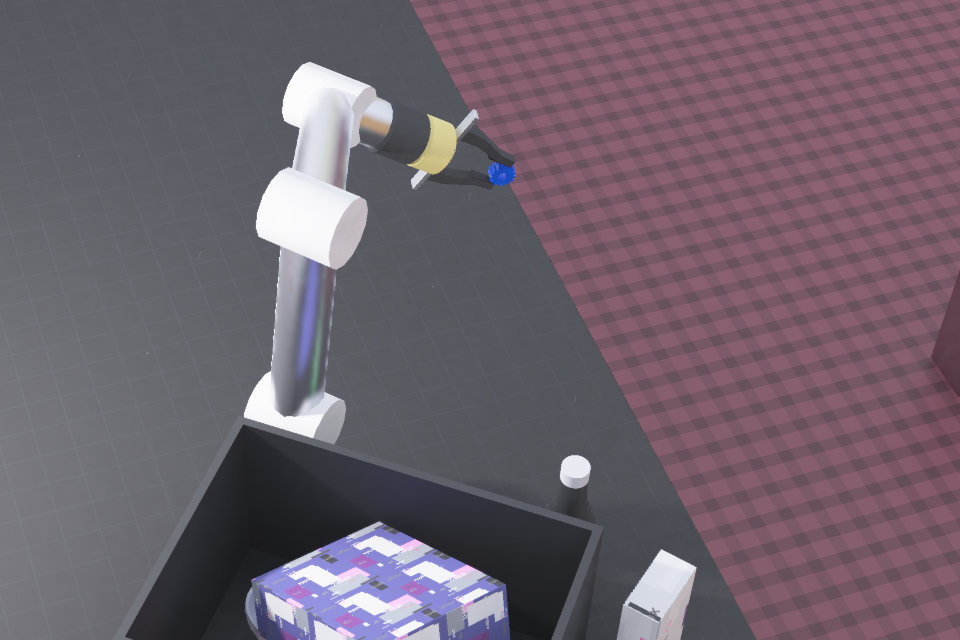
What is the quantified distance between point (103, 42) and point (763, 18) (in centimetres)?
193.5

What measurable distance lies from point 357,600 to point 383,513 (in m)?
0.17

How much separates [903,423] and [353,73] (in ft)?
4.38

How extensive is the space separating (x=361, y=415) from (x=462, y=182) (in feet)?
1.06

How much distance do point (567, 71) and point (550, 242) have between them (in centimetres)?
51.2

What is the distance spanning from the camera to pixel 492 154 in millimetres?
2450

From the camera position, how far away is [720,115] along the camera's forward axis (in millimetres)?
4128

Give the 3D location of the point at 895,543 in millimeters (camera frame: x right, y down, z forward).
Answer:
(709, 381, 3403)

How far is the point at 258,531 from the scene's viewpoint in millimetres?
2211

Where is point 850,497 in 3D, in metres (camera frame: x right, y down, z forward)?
(0.644, 0.308, 3.465)

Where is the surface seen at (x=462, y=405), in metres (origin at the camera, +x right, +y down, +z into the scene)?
(-0.021, 0.103, 2.402)

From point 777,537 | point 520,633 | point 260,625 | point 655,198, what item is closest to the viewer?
point 260,625

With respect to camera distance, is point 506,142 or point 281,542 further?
point 506,142

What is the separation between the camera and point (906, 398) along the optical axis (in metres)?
3.63

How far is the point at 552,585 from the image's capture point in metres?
2.10

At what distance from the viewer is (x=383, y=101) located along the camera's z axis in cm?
236.6

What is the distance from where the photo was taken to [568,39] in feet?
14.01

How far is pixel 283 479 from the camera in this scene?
6.975ft

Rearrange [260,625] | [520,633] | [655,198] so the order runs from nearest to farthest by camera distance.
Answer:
1. [260,625]
2. [520,633]
3. [655,198]

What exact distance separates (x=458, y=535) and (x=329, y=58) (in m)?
0.96

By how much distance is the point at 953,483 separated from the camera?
3499 millimetres

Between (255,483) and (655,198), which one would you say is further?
(655,198)

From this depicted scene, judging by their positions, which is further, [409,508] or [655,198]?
[655,198]
